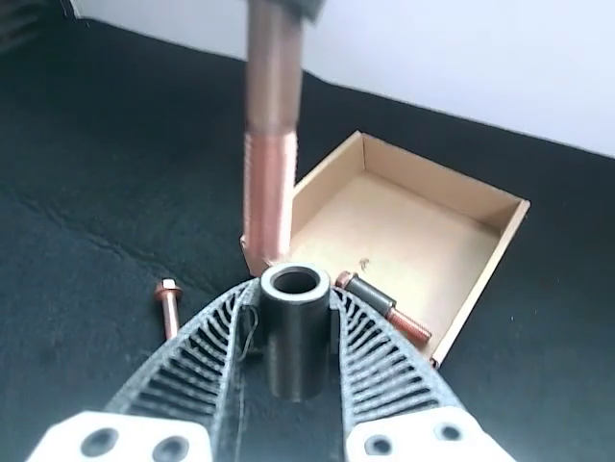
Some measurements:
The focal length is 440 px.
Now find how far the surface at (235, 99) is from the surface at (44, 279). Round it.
Approximately 27 cm
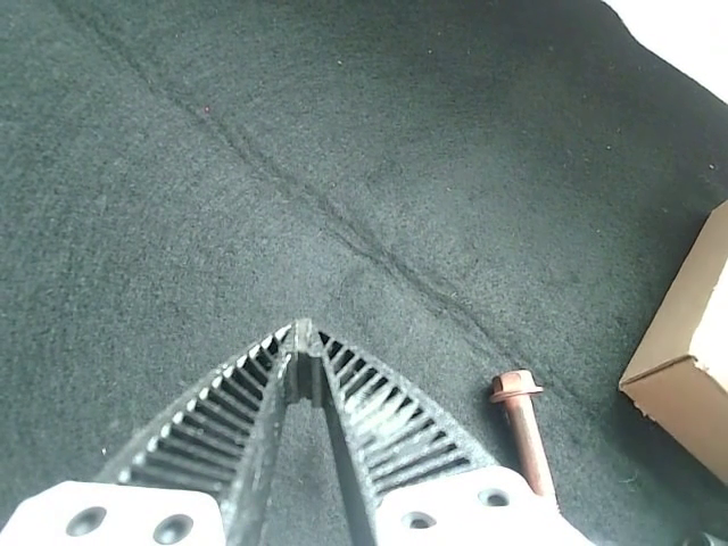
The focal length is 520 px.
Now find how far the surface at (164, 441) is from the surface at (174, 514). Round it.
Approximately 2 cm
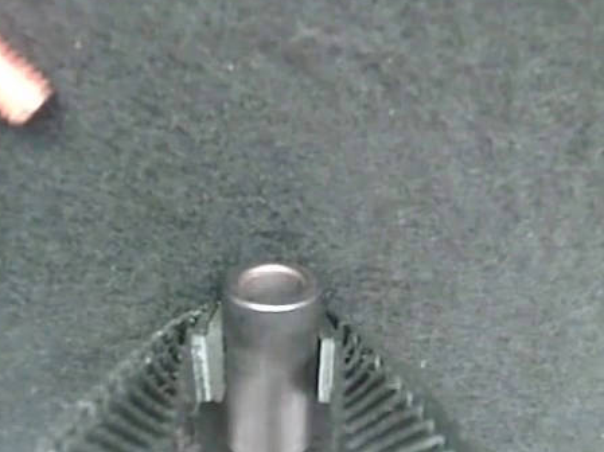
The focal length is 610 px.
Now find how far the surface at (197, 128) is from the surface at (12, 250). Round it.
Approximately 4 cm
